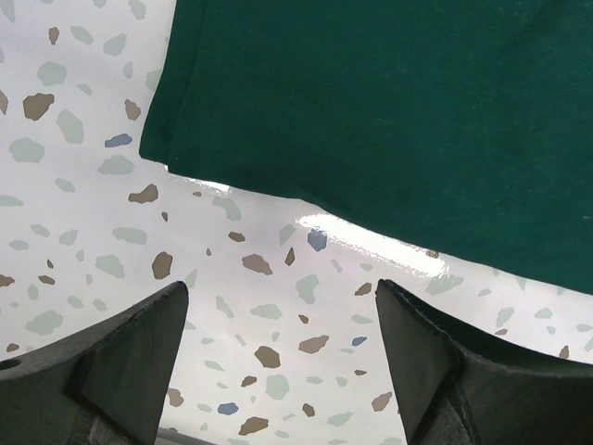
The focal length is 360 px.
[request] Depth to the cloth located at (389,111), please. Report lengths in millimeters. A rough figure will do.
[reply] 201 millimeters.
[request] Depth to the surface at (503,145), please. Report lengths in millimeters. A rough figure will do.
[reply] 207 millimeters.
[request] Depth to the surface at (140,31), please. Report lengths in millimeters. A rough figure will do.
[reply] 188 millimeters.
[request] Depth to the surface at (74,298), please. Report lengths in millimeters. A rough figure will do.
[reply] 241 millimeters.
